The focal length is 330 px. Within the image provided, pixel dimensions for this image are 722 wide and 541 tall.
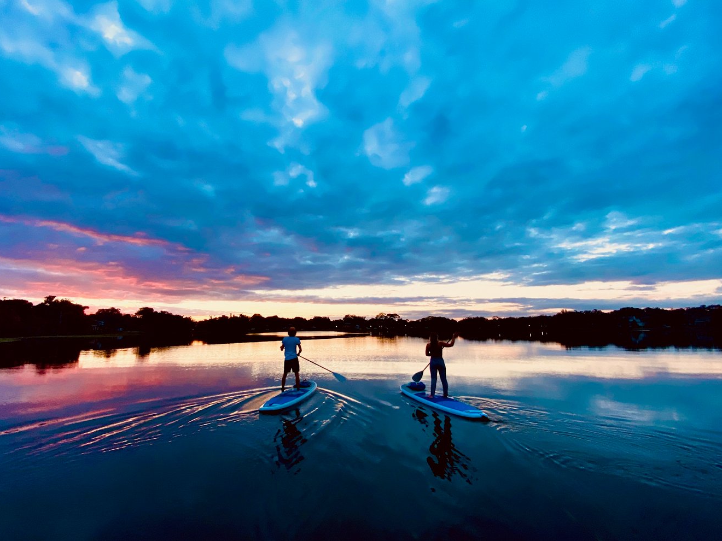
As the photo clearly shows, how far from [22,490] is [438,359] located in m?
13.8

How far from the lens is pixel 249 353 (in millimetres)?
42336

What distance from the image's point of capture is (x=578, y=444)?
32.7ft

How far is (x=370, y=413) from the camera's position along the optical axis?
45.7ft

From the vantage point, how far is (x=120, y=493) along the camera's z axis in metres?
7.16

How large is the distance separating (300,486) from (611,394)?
18.5 metres

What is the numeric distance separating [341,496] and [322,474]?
3.90 feet

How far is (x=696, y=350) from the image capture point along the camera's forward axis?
4443 cm

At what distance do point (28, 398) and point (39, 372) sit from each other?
39.3 feet

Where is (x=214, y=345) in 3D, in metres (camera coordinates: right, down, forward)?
(-26.95, 14.02, 60.58)

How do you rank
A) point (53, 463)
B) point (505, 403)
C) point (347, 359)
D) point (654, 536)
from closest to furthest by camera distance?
point (654, 536) → point (53, 463) → point (505, 403) → point (347, 359)

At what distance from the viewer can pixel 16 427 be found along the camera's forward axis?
11.6 metres

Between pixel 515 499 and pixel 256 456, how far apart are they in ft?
21.5

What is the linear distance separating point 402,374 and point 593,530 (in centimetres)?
2044

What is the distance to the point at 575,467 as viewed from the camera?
8.39 meters

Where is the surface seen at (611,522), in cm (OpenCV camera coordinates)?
(468, 474, 614)

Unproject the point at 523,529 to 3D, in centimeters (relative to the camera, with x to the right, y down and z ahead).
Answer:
(293, 469, 591)

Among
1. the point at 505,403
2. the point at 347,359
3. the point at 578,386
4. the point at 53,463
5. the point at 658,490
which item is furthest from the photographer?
the point at 347,359

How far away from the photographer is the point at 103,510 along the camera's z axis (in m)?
6.57

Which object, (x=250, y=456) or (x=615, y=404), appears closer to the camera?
(x=250, y=456)

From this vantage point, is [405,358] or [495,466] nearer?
[495,466]

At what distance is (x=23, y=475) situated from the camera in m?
7.89

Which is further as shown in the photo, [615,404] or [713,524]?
[615,404]
